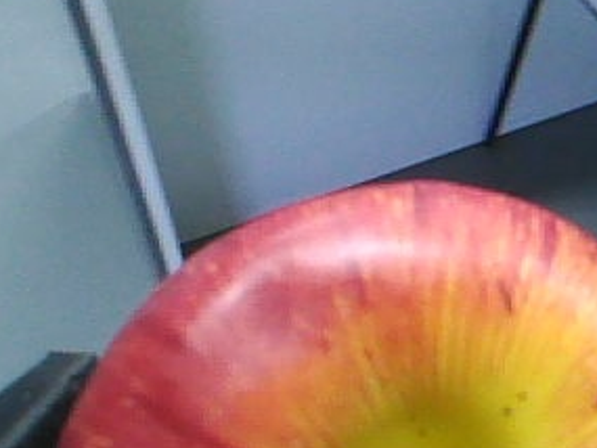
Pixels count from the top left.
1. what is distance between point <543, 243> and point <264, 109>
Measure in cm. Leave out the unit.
149.4
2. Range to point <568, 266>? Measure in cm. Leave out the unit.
10.3
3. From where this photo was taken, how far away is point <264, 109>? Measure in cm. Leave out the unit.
158.6
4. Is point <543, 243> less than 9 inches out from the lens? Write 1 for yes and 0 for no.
1
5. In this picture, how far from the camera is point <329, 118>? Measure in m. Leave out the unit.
1.648
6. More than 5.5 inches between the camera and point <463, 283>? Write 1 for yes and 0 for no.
0
